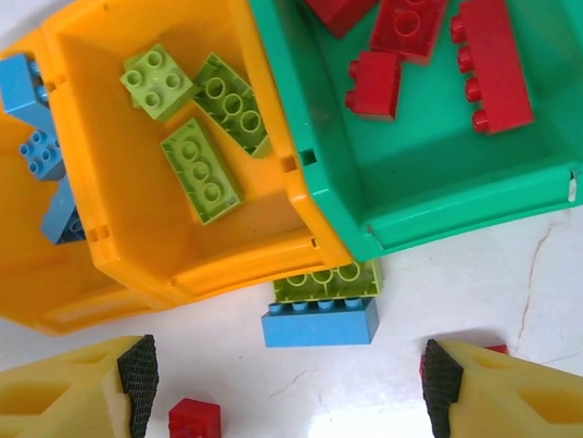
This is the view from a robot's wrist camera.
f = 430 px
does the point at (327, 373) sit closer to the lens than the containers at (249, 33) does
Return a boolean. false
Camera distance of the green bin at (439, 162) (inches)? 9.4 in
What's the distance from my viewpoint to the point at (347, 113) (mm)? 251 mm
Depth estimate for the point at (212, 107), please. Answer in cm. 26.5 cm
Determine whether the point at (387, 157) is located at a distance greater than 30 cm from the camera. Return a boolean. false
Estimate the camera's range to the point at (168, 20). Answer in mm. 240 mm
